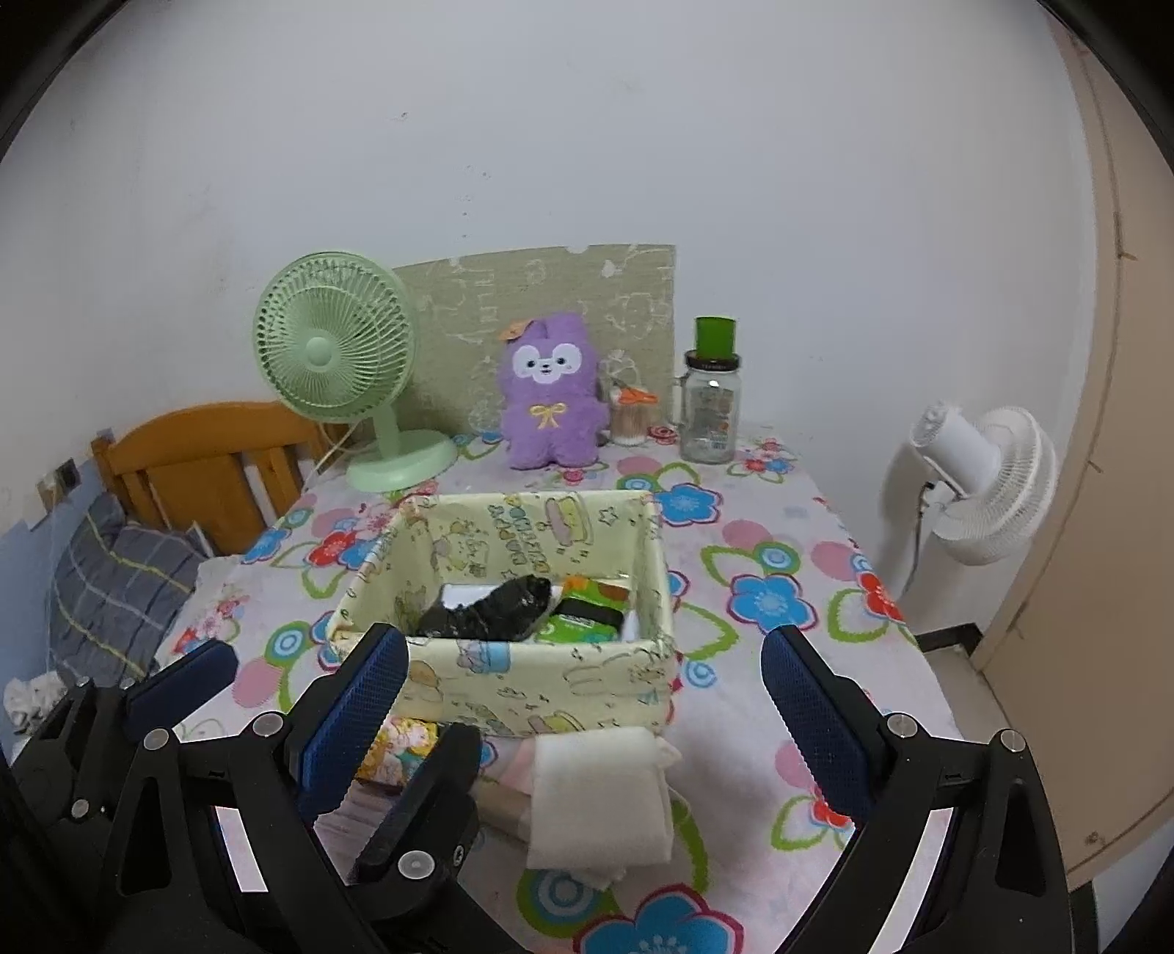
### Ignore everything else; how wide is the purple plush? Answer in centimeters. Leave out the unit.
12.3

### What is the distance between the purple plush at pixel (552, 419) and the white cloth at pixel (601, 813), measured point to point? Answer in centimeters. Leave out the unit.
45.6

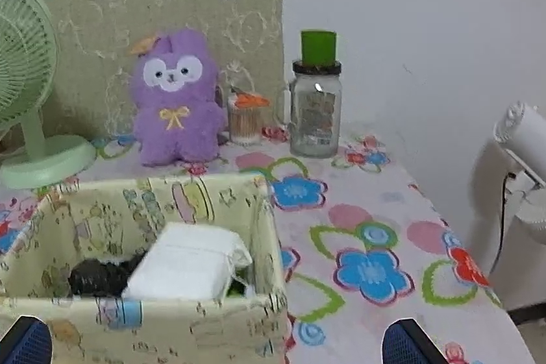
### Ignore everything else; how wide is the purple plush toy? Answer in centimeters. Leave out the unit.
12.6

### What is the distance between the pale yellow cartoon-print box at pixel (228, 344) and the purple plush toy at pixel (181, 119), measured point to point? Answer in centimeters. Leave out the unit.
39.5

